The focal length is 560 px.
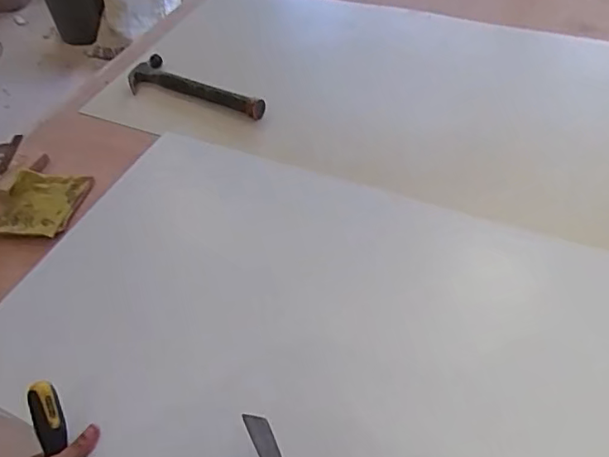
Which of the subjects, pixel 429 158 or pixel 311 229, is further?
pixel 429 158

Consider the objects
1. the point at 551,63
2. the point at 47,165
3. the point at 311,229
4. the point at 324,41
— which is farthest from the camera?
the point at 324,41

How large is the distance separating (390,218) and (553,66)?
0.55 m

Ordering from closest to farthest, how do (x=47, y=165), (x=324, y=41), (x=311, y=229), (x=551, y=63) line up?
(x=311, y=229) → (x=47, y=165) → (x=551, y=63) → (x=324, y=41)

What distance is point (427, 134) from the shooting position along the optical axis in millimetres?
1149

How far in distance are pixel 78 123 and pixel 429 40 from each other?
2.316 ft

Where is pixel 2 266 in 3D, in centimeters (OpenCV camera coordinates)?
(-43.4, 5.5, 79.7)

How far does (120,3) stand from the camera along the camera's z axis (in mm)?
2109

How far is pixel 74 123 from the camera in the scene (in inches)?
39.98

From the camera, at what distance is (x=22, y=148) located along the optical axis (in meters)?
0.92

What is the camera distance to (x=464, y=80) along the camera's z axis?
3.617ft

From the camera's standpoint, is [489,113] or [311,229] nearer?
[311,229]

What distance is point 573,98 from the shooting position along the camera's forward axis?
1.07 m

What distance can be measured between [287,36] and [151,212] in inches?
21.46

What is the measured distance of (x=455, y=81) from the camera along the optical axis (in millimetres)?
1110

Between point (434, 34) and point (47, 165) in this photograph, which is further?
point (434, 34)

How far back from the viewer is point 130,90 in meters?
1.04

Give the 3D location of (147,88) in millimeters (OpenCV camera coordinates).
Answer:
(-293, -261, 1039)

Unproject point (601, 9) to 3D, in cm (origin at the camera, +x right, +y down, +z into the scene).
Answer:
(65.0, -47.8, 121.2)

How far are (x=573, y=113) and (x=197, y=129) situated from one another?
71.5 cm

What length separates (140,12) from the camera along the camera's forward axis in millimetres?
2141

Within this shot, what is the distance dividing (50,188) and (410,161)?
2.296 feet

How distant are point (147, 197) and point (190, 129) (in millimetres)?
168
